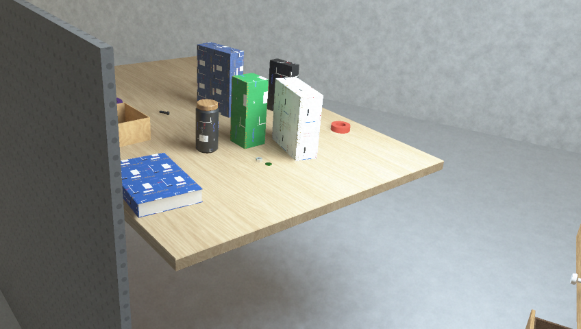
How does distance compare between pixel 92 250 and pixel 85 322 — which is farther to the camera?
pixel 85 322

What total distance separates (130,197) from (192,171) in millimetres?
237

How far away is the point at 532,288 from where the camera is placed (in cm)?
234.8

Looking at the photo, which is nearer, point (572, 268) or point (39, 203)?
point (39, 203)

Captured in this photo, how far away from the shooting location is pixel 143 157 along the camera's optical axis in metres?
1.400

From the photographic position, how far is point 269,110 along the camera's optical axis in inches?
74.64

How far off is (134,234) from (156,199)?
1.375 m

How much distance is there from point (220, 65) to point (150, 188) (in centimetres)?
62.4

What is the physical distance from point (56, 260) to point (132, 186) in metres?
0.271

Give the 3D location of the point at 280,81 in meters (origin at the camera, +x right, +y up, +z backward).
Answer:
(-0.028, 0.238, -1.568)

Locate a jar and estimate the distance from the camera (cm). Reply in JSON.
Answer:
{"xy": [207, 126], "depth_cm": 149.6}

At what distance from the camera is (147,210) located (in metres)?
1.212

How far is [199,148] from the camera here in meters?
1.528

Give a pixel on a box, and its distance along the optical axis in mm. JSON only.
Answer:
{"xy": [297, 118], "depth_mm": 1488}

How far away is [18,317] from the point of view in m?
1.916

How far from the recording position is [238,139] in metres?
1.592

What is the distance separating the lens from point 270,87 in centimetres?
186.3

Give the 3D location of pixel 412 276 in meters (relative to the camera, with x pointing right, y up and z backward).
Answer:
(0.527, -0.482, -2.366)

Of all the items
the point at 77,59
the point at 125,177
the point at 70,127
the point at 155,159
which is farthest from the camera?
the point at 155,159
